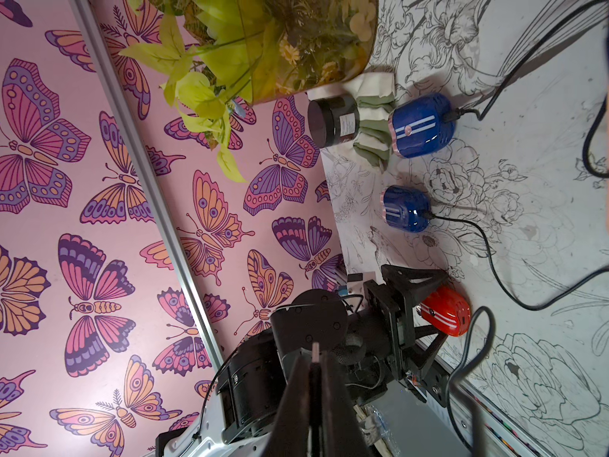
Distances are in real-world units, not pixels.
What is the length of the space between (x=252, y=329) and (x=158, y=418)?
0.329 metres

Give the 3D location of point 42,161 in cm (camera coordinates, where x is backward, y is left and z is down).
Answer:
(-54.8, 54.1, -12.9)

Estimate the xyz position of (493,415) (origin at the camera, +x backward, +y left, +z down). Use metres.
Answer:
(-0.321, -0.242, 0.221)

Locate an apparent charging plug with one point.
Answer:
(314, 352)

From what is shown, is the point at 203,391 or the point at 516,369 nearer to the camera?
the point at 516,369

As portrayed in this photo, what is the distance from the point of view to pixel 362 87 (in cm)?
35.5

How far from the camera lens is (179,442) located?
12.19 inches

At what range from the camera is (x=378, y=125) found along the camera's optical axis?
353 mm

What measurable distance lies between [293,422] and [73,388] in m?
0.866

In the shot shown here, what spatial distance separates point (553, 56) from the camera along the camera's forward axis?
6.42 inches

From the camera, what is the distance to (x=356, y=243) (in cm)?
57.5

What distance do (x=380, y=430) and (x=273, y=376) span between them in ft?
2.482

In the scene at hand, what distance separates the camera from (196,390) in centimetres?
74.0

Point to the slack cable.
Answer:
(483, 309)

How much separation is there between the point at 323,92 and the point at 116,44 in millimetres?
456

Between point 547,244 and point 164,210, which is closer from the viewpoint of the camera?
point 547,244

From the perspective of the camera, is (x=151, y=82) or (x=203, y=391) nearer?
(x=151, y=82)

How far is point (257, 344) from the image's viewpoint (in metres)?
0.294

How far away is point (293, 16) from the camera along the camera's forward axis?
0.923ft
